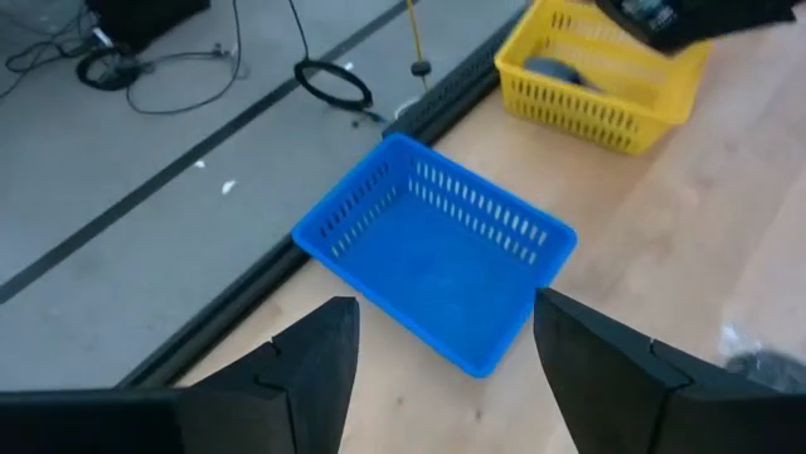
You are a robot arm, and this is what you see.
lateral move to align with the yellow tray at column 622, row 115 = Right 15.8cm
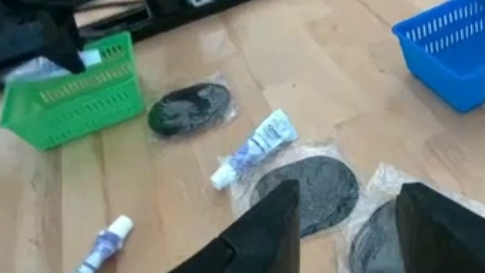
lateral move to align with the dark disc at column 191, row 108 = Left 13.8cm
